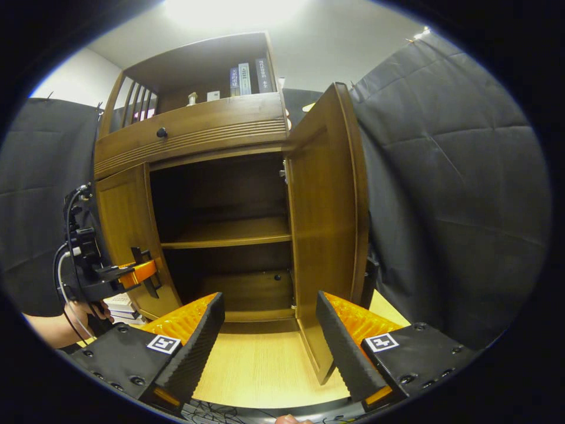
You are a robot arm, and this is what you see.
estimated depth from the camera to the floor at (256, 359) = 40.0 centimetres
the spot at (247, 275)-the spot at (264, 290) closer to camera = the spot at (264, 290)
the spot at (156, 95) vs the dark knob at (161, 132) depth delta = 29.8 centimetres
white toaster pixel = not found
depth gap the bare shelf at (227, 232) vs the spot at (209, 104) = 12.9 centimetres
